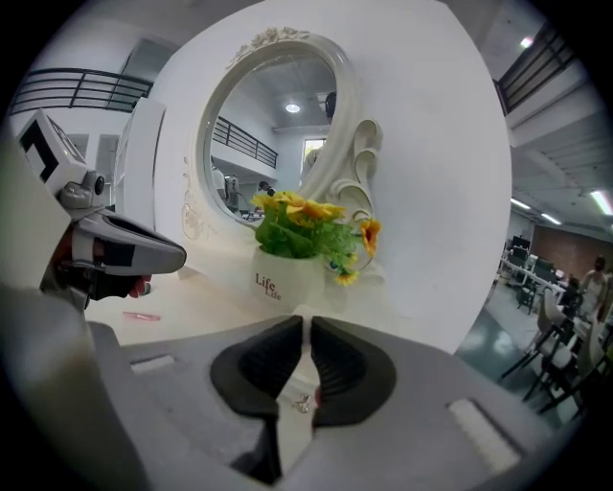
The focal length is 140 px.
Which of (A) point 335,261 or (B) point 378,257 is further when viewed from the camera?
(B) point 378,257

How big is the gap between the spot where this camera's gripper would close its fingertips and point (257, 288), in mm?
120

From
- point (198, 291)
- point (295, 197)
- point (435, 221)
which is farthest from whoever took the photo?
point (198, 291)

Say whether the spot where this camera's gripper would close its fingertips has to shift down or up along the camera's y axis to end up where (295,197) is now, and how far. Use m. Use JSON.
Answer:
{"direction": "up", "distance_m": 0.118}

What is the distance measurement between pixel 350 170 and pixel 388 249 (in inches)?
6.76

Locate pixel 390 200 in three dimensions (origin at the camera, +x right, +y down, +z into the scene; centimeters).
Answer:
(15.6, -8.6, 24.5)

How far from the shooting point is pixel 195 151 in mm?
363

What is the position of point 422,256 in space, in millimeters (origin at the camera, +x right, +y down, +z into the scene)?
(235, 21, 249)

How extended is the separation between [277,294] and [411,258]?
0.264 metres

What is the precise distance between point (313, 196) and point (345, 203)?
0.062m

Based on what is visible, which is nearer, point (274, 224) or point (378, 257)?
point (274, 224)

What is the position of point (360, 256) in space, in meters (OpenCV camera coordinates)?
(0.103, 0.020, 0.272)

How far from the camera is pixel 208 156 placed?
15.83 inches

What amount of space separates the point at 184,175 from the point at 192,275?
0.366 metres

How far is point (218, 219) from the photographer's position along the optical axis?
37.9 centimetres

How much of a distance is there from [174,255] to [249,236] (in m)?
0.230

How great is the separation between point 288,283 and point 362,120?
0.305 meters

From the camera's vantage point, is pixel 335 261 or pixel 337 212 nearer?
pixel 337 212

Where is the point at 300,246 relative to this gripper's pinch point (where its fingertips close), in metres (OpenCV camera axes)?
(-0.002, -0.052, 0.080)

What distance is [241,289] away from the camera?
0.239 metres

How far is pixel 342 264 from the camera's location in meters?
0.198

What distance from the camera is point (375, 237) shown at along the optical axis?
0.124 metres

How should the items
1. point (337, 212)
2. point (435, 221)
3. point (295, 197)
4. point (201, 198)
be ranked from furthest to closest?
point (201, 198), point (435, 221), point (295, 197), point (337, 212)

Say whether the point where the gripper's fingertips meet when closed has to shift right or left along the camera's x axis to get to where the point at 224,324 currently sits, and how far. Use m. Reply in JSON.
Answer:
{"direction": "left", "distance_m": 0.164}

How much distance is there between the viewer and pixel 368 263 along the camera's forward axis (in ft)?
0.880

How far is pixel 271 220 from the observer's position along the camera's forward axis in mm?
175

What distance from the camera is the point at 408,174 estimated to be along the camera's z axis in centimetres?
22.4
